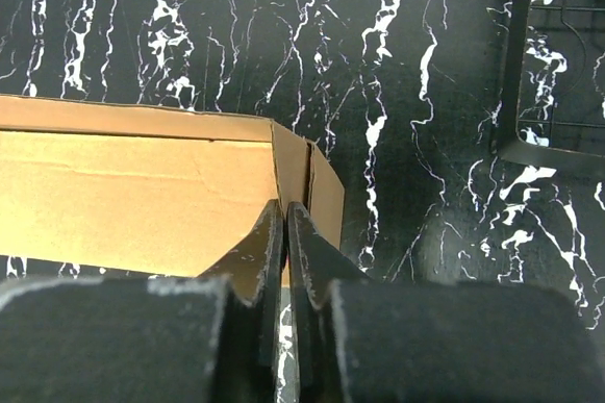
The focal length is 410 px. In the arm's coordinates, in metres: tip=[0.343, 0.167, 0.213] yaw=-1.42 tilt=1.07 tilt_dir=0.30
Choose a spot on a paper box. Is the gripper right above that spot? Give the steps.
Paper box: at (135, 189)
Going straight down, the gripper lands at: (350, 222)
Gap right in the picture ≈ -0.072 m
Gap up in the picture ≈ 0.012 m
Picture right, in the arm's axes = (cos(yaw), sin(yaw)) = (cos(-1.42), sin(-1.42)) = (0.150, -0.989)
Picture up, in the arm's axes = (-sin(yaw), cos(yaw)) = (0.989, 0.150)
Move = gap right × picture right + gap up × picture up = -0.072 × (0.150, -0.989) + 0.012 × (0.989, 0.150) = (0.001, 0.073) m
Goal = tip + move = (0.343, 0.167) + (0.001, 0.073) = (0.344, 0.240) m
Length of the move = √(0.001² + 0.073²) = 0.073 m
Lined up (within 0.02 m)? 0.073 ≥ 0.02, so no
